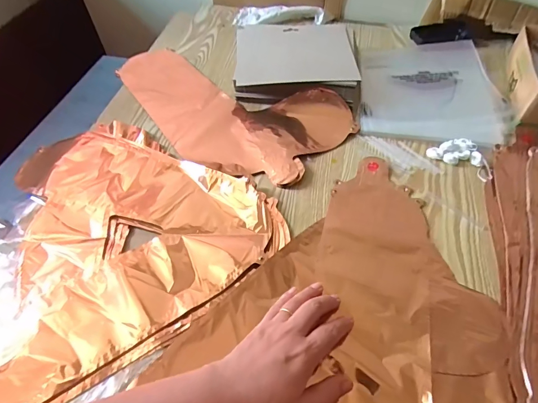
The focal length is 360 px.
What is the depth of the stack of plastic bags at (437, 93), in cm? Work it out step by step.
Opposite edges: (361, 109), (511, 109)
Real size ≈ 25.4 cm
Size in the image = 511 − 361 = 150 px
Distance from the camera = focal length × real size / size in the image = 360 × 25.4 / 150 = 61.0 cm
